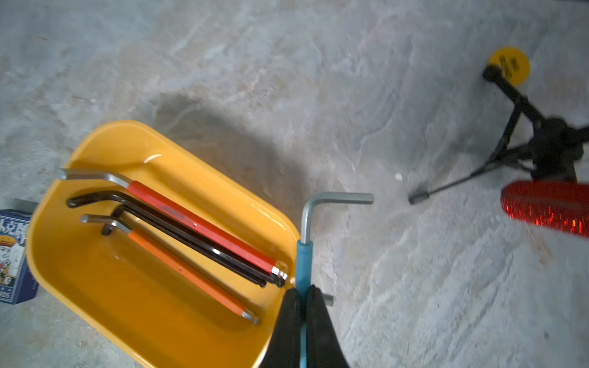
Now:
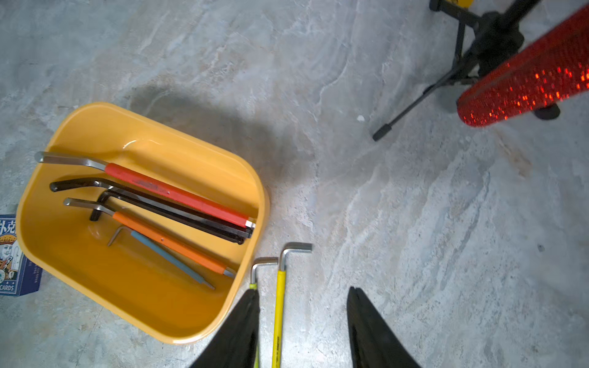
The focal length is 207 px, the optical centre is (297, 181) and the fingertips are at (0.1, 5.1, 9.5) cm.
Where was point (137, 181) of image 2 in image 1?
[162, 207]
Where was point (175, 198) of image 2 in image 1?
[200, 231]
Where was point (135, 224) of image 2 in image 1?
[153, 248]
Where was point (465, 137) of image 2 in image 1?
[496, 216]
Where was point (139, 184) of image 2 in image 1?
[163, 210]
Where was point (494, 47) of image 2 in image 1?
[554, 155]
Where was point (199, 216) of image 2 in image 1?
[223, 252]
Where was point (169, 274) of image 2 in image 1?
[182, 304]
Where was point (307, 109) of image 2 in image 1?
[346, 156]
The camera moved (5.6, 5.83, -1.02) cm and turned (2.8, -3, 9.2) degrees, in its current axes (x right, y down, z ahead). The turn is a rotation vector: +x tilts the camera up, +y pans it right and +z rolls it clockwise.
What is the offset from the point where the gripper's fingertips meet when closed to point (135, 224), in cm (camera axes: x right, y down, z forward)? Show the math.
Match in image 1: (153, 248)
Lens distortion: small
Without the rotation = (153, 248) rotated by (-2.8, 3, -9.2) degrees = (179, 278)
Disparity in y = 278 − 224 = 54 px
Pixels from centre = 278 − 181 = 97 px
Depth = (focal length × move down − pixels from centre × move ahead) ÷ disparity = (207 × 5.83 − 97 × (-1.02)) ÷ 54 = (1206.81 − (-98.94)) ÷ 54 = 1305.75 ÷ 54 = 24.2 cm
Right of the camera ≈ -19.0 cm
Down from the camera ≈ 4.7 cm
From the fingertips = (right, down, depth) − fingertips = (-19.0, 4.7, 24.2) − (0.1, 5.1, 9.5) = (-19.1, -0.4, 14.7) cm
Between the fingers? no
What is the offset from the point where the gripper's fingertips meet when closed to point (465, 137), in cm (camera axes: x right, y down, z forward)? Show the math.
Match in image 1: (496, 216)
Lens distortion: small
Without the rotation = (496, 216) rotated by (-2.8, 3, -9.2) degrees = (523, 193)
Disparity in x = 523 − 465 = 58 px
Pixels from centre = 523 − 297 = 226 px
Depth = (focal length × move right − pixels from centre × move ahead) ÷ disparity = (207 × 5.6 − 226 × (-1.02)) ÷ 58 = (1159.2 − (-230.52)) ÷ 58 = 1389.72 ÷ 58 = 24.0 cm
Right of the camera ≈ 19.5 cm
Down from the camera ≈ -4.8 cm
From the fingertips = (right, down, depth) − fingertips = (19.5, -4.8, 24.0) − (0.1, 5.1, 9.5) = (19.4, -9.9, 14.5) cm
Between the fingers? no
